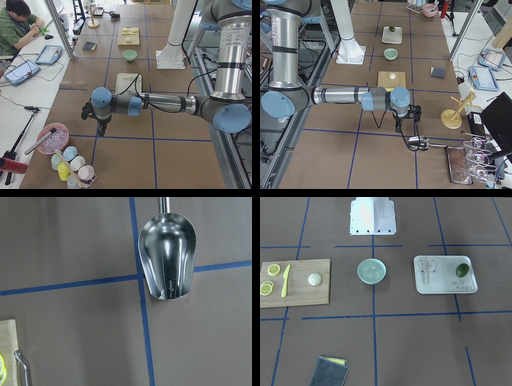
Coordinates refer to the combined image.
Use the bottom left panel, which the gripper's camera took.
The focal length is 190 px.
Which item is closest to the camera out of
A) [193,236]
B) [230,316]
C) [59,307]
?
[193,236]

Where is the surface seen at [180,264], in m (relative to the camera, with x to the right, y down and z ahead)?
(0.092, -0.047, 0.332)

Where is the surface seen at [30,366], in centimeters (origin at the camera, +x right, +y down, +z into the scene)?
(-18.9, 14.9, 38.4)

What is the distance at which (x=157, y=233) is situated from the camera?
327 mm

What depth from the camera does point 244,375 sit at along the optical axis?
13.59 inches

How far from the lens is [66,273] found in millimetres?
386

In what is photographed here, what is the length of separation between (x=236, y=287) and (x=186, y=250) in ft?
0.392

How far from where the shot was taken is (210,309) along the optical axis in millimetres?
356

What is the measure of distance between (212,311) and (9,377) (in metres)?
0.402

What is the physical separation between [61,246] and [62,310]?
5.04 inches

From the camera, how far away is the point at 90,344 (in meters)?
0.375

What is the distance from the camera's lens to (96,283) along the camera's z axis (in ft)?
1.244

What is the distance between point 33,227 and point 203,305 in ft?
1.207

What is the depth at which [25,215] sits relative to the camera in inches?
15.78

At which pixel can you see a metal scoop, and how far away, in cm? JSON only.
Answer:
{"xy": [169, 254], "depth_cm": 33.1}

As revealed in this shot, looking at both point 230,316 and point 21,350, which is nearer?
point 230,316

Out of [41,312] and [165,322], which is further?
[41,312]

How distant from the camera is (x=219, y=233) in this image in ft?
1.182
